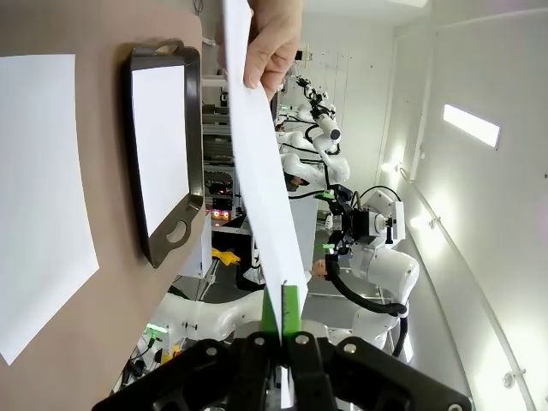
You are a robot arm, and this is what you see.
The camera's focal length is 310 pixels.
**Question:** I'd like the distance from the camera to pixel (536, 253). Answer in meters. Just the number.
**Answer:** 1.52

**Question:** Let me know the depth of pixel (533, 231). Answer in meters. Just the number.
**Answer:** 1.58

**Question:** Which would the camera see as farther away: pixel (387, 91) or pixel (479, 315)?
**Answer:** pixel (387, 91)

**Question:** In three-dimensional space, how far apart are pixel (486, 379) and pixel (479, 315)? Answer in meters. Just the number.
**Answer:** 0.57

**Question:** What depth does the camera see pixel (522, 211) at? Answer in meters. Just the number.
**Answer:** 1.73

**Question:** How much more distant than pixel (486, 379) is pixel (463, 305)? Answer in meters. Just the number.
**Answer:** 0.64

